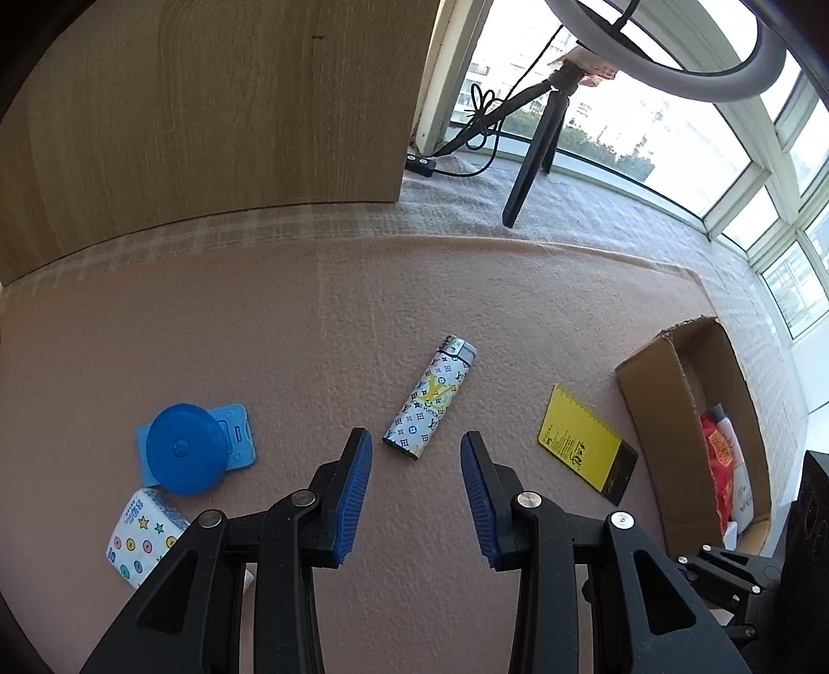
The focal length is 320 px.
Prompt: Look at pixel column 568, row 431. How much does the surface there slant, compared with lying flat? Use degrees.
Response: 1

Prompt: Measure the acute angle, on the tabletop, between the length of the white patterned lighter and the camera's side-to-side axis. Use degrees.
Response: 60

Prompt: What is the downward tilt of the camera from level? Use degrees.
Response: 58

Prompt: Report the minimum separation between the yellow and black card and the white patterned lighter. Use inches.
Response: 2.5

